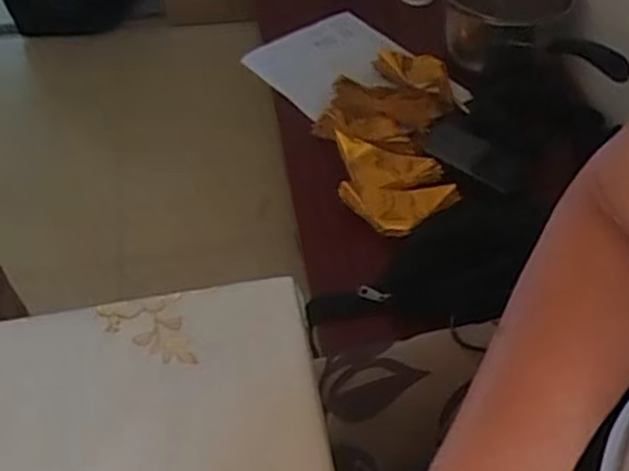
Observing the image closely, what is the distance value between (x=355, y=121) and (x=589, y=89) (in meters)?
0.287

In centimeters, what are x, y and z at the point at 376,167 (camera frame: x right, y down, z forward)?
(7.4, -8.0, 83.0)

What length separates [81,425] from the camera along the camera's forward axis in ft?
1.387

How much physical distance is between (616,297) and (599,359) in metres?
0.033

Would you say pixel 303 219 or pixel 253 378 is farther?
pixel 303 219

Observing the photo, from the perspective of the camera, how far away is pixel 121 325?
1.565ft

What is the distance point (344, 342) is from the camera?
72.5 cm

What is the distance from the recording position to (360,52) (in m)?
1.092

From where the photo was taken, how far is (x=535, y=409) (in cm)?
34.6

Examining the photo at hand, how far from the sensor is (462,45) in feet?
3.134

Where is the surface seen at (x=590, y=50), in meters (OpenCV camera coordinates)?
(0.340, -0.228, 0.843)

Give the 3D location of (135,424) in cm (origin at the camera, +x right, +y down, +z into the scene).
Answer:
(-10.4, 11.1, 42.2)

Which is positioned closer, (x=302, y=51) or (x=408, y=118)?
(x=408, y=118)

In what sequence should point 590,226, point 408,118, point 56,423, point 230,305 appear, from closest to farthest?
1. point 590,226
2. point 56,423
3. point 230,305
4. point 408,118

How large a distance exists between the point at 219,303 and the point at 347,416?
18.7 centimetres

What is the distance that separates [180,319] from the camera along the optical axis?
18.79 inches

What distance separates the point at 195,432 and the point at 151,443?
0.083ft

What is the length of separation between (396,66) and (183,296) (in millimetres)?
592

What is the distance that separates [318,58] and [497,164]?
1.272 feet

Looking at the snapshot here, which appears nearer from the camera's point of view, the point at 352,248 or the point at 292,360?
the point at 292,360

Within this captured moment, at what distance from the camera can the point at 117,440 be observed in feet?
1.371

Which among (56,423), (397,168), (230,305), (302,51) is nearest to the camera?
(56,423)

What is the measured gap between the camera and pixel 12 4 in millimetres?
1713
